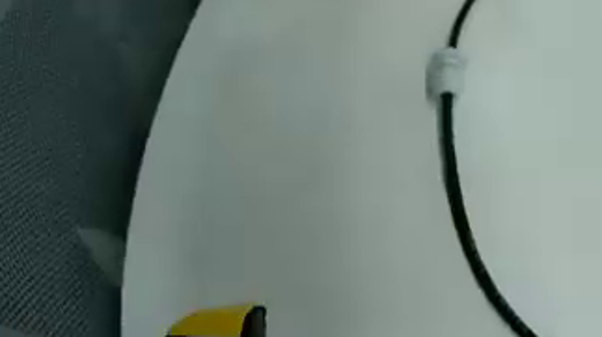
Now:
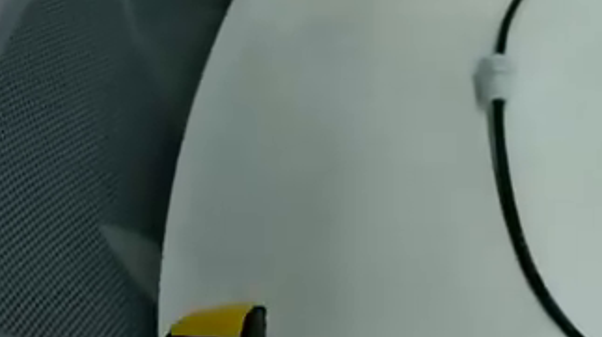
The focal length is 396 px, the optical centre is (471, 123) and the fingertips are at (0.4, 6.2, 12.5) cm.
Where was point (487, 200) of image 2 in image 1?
[435, 195]
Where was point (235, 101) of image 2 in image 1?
[200, 106]
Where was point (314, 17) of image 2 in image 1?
[278, 23]
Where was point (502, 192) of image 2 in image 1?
[449, 188]
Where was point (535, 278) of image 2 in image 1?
[485, 278]
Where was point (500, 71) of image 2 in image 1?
[450, 64]
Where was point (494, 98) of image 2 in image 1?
[443, 91]
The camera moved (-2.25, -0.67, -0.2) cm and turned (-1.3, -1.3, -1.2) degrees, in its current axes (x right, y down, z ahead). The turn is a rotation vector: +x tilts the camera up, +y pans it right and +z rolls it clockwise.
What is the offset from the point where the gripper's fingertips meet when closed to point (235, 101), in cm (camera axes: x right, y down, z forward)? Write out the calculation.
Same point in image 1: (200, 106)
Lens distortion: too large to triangulate
Depth: about 23.5 cm
Right of the camera: about -16.0 cm
Down from the camera: about -1.5 cm
Offset = (right, down, depth) - fingertips = (-16.0, -1.5, 23.5) - (0.4, 6.2, 12.5) = (-16.4, -7.7, 11.0) cm
Between the fingers? no
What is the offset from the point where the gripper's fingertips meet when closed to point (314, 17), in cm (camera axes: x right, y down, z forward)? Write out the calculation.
Same point in image 1: (278, 23)
Lens distortion: too large to triangulate
Depth: about 27.8 cm
Right of the camera: about -12.0 cm
Down from the camera: about -8.1 cm
Offset = (right, down, depth) - fingertips = (-12.0, -8.1, 27.8) - (0.4, 6.2, 12.5) = (-12.4, -14.3, 15.3) cm
Between the fingers? no
